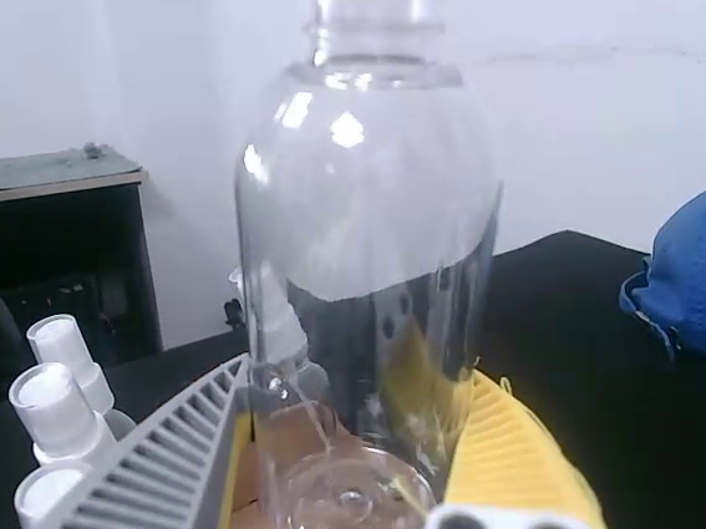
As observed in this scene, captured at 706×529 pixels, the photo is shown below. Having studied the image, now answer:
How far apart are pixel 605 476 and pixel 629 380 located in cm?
12.9

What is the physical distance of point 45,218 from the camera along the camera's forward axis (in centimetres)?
153.0

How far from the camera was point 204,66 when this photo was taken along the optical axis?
1.579 meters

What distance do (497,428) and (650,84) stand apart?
2.299 feet

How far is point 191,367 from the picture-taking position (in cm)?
49.1

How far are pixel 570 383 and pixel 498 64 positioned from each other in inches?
21.43

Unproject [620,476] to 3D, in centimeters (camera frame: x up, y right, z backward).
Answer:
(-13.1, 16.5, -36.1)

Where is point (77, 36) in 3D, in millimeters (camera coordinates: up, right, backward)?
(647, -782, -1577)

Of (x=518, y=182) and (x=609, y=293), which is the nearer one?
(x=609, y=293)

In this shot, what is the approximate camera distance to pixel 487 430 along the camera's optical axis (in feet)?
0.342

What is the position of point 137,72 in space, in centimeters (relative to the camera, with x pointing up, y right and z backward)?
(53.8, -60.4, -156.4)

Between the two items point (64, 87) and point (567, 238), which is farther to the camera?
point (64, 87)

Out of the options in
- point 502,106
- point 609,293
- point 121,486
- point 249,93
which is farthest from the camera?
point 249,93

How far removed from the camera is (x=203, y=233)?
1.675 m

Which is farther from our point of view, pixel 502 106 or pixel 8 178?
pixel 8 178

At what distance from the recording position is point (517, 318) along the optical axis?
1.918 feet

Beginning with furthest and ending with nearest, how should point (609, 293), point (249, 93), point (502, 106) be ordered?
1. point (249, 93)
2. point (502, 106)
3. point (609, 293)

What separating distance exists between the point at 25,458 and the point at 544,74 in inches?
29.30

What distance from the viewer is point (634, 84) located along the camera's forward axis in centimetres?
69.5

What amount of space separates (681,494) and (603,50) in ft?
1.821

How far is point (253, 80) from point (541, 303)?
3.583 ft

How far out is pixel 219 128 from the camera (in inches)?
63.87

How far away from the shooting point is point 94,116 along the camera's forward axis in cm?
164.4
